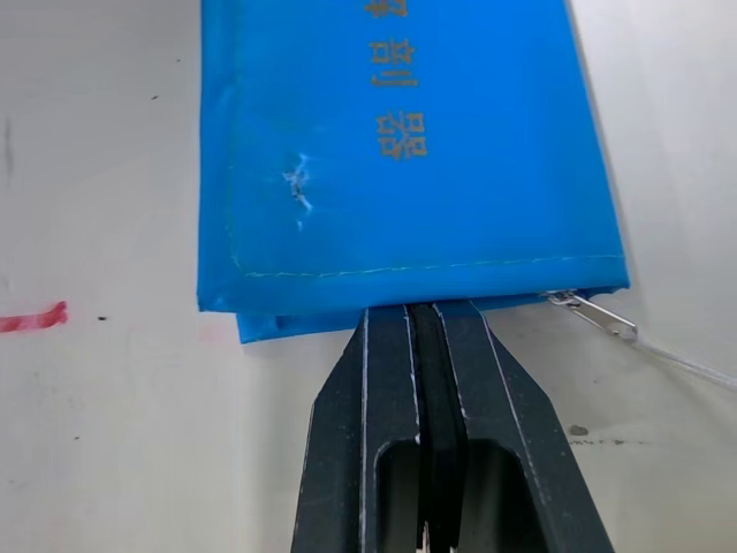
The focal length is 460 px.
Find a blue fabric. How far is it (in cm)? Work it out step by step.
Location: (449, 183)
Edge pixels: (202, 170), (605, 170)
Size in the image = 605 - 202 = 403 px
Physical size: about 8.5 cm
Distance from the camera = focal length * physical size / size in the image = 460 * 8.5 / 403 = 9.7 cm
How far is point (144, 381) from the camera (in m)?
0.102
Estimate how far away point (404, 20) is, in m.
0.103
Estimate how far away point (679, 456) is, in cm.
10.0
